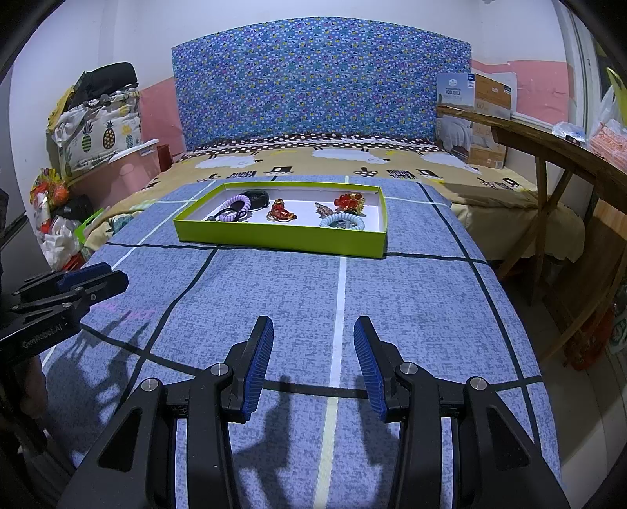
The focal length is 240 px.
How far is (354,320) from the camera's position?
192 mm

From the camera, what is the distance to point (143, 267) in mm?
259

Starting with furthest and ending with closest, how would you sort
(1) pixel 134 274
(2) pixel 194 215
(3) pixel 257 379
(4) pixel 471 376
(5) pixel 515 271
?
(5) pixel 515 271, (2) pixel 194 215, (1) pixel 134 274, (4) pixel 471 376, (3) pixel 257 379

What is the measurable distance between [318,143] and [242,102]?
0.567 metres

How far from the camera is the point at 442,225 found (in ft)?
1.027

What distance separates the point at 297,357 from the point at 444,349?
115mm

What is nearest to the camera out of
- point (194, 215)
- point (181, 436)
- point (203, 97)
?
point (181, 436)

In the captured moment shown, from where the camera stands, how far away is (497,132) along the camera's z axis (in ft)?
1.115

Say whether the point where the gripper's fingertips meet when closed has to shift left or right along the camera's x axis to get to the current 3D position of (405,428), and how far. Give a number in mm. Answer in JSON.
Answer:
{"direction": "right", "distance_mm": 26}

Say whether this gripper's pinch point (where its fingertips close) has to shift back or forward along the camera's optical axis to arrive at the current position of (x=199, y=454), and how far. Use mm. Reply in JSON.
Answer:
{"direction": "back", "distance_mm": 89}

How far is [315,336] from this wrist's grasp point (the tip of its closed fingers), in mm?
55

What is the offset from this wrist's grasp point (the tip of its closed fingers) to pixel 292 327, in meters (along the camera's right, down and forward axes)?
(-0.017, 0.015, 0.059)

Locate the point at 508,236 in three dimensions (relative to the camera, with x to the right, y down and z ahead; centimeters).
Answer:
(61.2, -8.2, 56.2)

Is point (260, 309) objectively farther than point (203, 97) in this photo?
No

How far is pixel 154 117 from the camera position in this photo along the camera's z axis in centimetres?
118.5

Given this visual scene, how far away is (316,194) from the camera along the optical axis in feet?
1.256

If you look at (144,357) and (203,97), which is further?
(203,97)

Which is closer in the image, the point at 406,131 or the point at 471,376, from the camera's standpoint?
the point at 471,376

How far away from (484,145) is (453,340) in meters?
1.292

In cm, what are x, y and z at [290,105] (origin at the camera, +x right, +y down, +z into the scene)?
(-13.0, -94.5, 122.7)

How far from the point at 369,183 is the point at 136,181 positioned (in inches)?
42.80

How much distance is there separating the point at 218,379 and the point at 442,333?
0.570 ft

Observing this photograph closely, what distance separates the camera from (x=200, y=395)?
0.201 feet

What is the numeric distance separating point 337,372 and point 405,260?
5.97 inches

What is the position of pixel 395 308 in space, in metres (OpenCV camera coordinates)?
(0.073, 0.040, 0.200)

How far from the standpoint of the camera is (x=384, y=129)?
4.241 ft

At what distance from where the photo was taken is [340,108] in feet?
4.028
